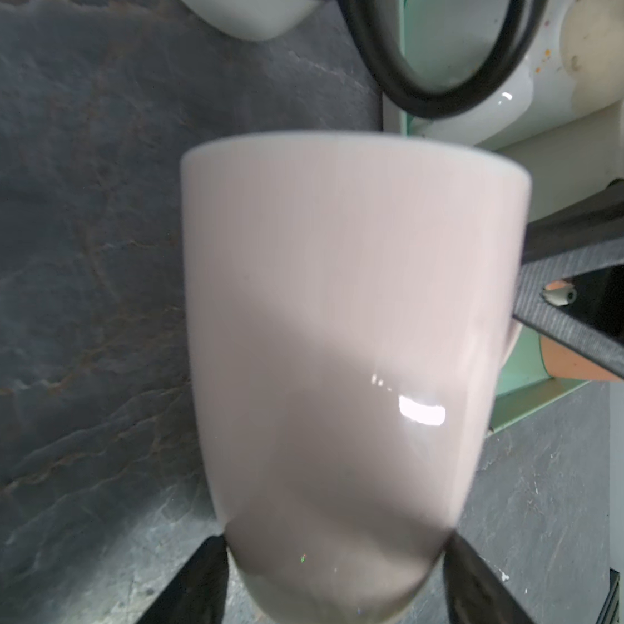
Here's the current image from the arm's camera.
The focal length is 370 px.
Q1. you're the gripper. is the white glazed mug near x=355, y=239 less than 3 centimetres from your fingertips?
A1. no

